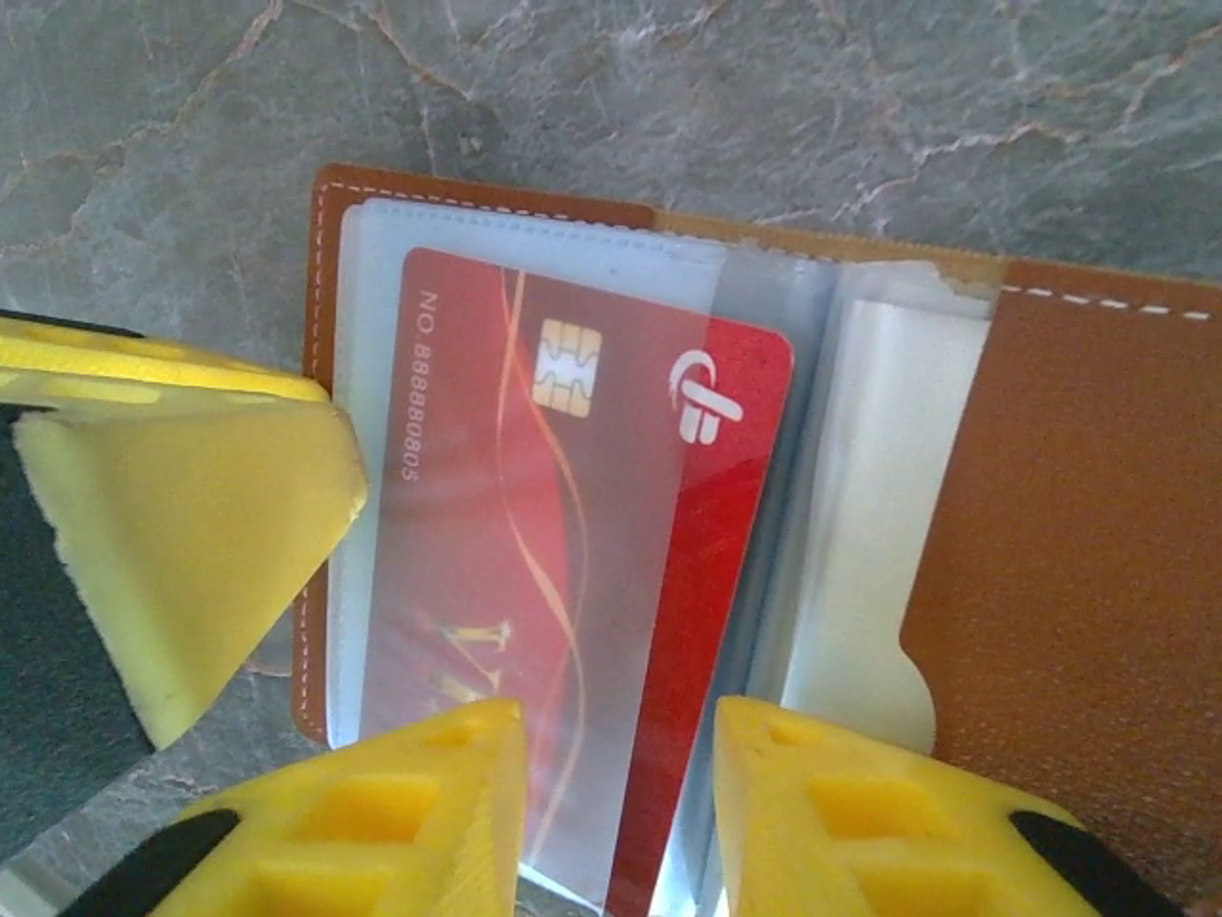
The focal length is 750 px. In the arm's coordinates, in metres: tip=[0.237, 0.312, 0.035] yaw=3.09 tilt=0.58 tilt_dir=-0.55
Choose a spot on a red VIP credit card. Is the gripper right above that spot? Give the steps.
Red VIP credit card: pixel (575, 425)
Going straight down, the gripper lands at: (634, 721)
Error right in the picture ≈ -0.007 m
Error up in the picture ≈ 0.039 m
Picture right, in the arm's axes = (cos(yaw), sin(yaw)) = (cos(3.09), sin(3.09)) = (-0.999, 0.052)
Picture up, in the arm's axes = (-sin(yaw), cos(yaw)) = (-0.052, -0.999)
Move = error right × picture right + error up × picture up = -0.007 × (-0.999, 0.052) + 0.039 × (-0.052, -0.999) = (0.005, -0.039) m
New position = tip + move = (0.237, 0.312) + (0.005, -0.039) = (0.242, 0.273) m
Length of the move = √(0.005² + (-0.039)²) = 0.039 m
Lined up (within 0.02 m)? 0.039 ≥ 0.02, so no
